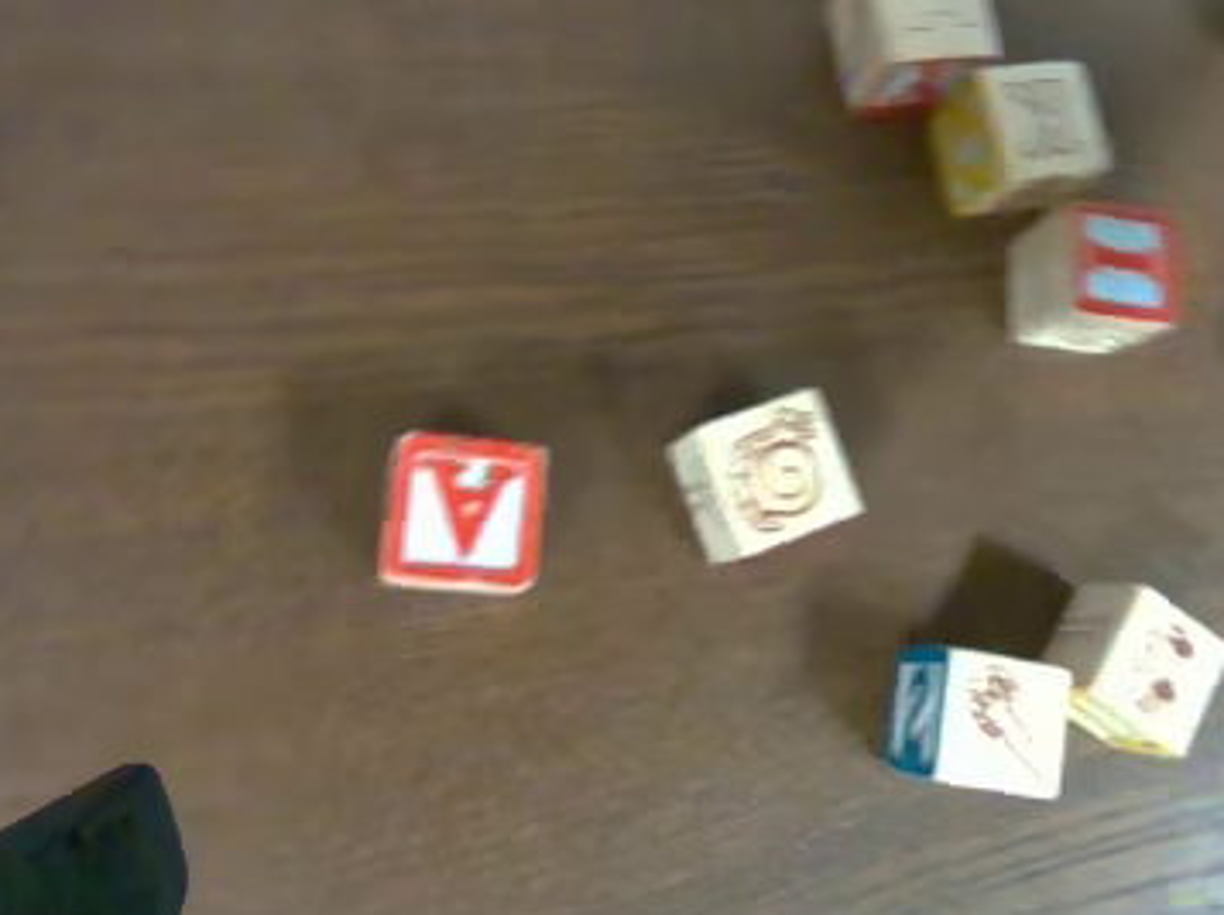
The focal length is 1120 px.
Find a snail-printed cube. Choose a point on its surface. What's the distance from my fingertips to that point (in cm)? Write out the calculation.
Where the fingertips would meet: at (720, 821), depth ~ 9.5 cm
Snail-printed cube: at (766, 474), depth ~ 24.5 cm
Forward = object depth - fingertip depth = 24.5 - 9.5 = 15.0 cm
Right of the fingertips ~ 0.9 cm
Down from the fingertips ~ -2.3 cm
Straight-line distance = sqrt(forward**2 + right**2 + down**2) = sqrt(15.0**2 + 0.9**2 + (-2.3)**2) = 15.2 cm
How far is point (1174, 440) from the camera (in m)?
0.313
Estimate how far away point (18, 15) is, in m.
0.250
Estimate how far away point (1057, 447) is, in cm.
30.3
